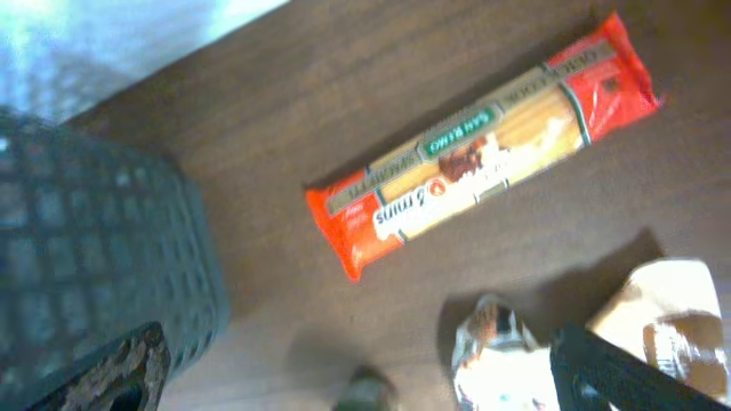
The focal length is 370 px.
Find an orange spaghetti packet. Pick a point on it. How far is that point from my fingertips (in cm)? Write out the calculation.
Where the fingertips would meet: at (361, 340), depth: about 9.5 cm
Orange spaghetti packet: at (583, 95), depth: about 30.3 cm
Ahead = object depth - fingertip depth = 30.3 - 9.5 = 20.8 cm
Right of the fingertips: about 18.2 cm
Down from the fingertips: about -12.5 cm
Total distance = sqrt(ahead^2 + right^2 + down^2) = sqrt(20.8^2 + 18.2^2 + (-12.5)^2) = 30.3 cm
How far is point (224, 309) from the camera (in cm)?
41.0
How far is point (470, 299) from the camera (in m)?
0.356
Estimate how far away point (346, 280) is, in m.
0.387
